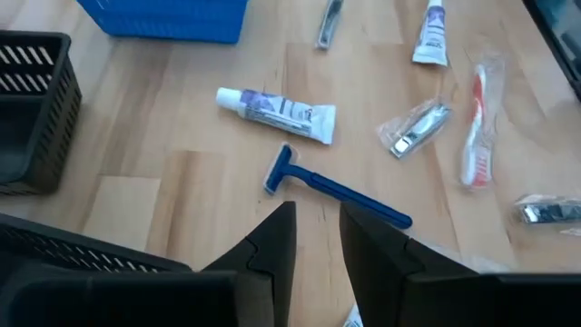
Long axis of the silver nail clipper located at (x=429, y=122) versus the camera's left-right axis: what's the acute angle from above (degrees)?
approx. 41°
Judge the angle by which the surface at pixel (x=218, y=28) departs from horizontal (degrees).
approx. 85°
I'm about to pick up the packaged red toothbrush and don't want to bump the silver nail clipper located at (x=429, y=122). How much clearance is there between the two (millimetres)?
approx. 22 mm
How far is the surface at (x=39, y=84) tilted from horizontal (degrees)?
approx. 82°
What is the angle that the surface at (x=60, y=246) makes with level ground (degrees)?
approx. 74°
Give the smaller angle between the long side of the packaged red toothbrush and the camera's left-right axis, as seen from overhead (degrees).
approx. 67°
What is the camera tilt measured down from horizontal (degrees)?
approx. 61°
